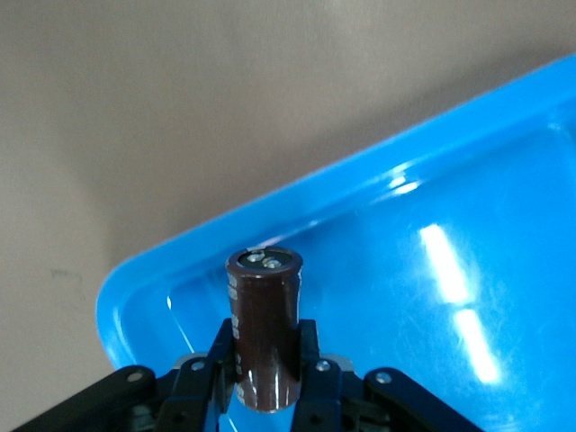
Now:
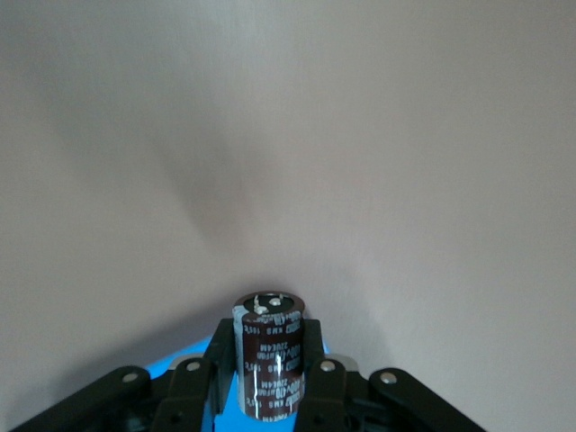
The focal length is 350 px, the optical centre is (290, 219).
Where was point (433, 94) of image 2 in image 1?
out of view
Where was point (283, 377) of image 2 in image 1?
moved
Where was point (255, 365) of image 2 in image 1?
moved
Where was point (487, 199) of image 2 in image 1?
out of view
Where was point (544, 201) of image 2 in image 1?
out of view
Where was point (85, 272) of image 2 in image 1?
[232, 31]
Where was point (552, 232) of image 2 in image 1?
out of view
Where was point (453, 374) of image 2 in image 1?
out of view
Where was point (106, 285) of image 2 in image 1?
[262, 54]
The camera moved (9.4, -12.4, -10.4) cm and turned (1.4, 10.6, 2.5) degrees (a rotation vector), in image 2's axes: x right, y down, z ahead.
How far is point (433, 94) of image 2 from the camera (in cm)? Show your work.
Match in image 1: out of view, so can't triangulate
Estimated depth ≈ 25.5 cm
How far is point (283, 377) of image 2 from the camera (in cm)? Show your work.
Match in image 1: it moved, so can't triangulate
Estimated depth ≈ 14.1 cm
